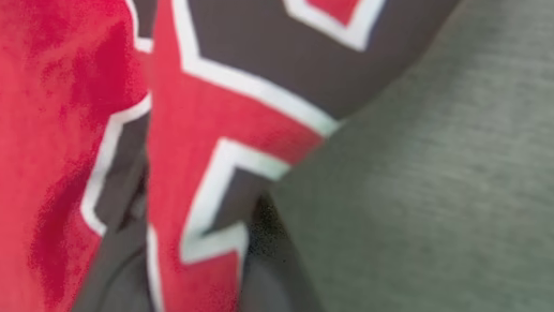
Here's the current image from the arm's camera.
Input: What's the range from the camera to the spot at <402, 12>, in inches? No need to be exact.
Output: roughly 3 inches
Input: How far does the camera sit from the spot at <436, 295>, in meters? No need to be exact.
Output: roughly 0.11 meters
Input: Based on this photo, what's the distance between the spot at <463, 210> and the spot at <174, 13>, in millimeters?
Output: roughly 68 millimeters
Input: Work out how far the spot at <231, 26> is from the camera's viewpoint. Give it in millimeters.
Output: roughly 72 millimeters
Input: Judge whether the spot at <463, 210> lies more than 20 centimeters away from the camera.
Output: no
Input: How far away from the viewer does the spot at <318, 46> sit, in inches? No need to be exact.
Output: roughly 3 inches
